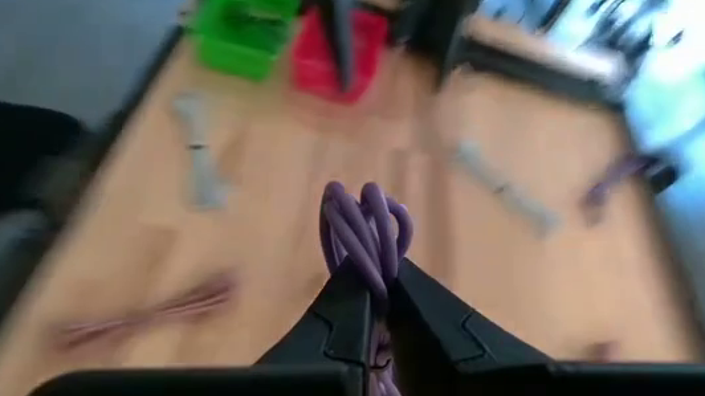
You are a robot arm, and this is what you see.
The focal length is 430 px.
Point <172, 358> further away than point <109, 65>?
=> no
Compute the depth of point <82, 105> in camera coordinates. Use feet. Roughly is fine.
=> 5 ft
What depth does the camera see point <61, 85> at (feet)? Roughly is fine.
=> 5 ft
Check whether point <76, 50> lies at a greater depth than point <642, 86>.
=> no
